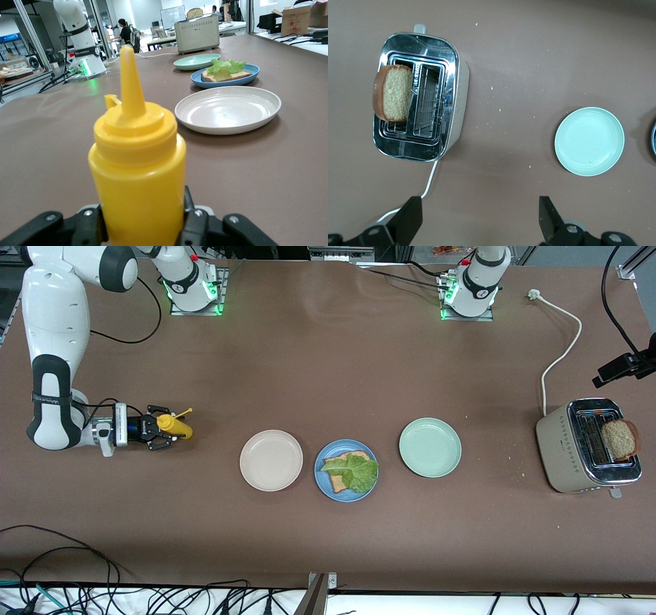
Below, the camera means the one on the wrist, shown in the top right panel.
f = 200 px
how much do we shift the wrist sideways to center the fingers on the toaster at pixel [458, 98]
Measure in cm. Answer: I'd say 6 cm left.
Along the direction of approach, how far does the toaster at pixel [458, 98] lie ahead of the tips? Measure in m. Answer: It's 0.27 m.
